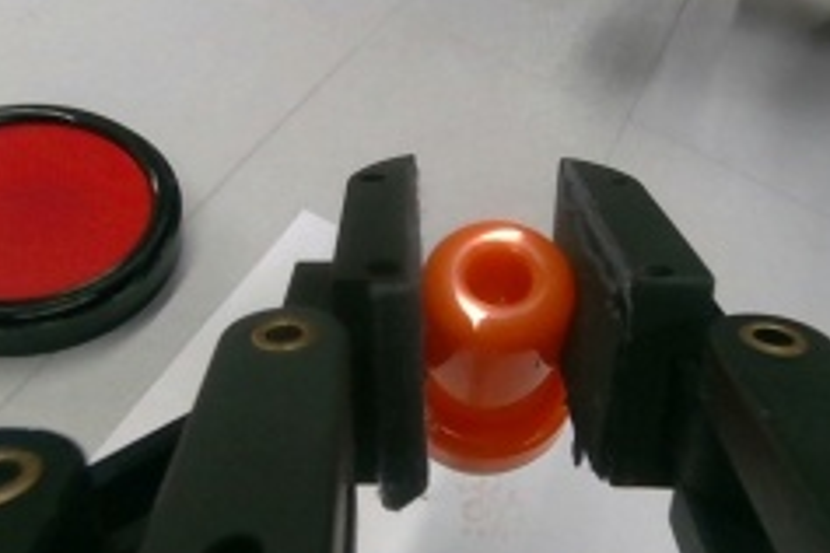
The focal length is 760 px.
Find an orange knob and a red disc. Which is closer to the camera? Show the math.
Orange knob: pixel (499, 278), depth ≈ 9.9 cm
Red disc: pixel (19, 215), depth ≈ 17.3 cm
Comparison: 9.9 < 17.3
Closer: orange knob
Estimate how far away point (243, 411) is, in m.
0.063
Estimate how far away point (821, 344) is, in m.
0.073
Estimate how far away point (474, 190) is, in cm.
22.6
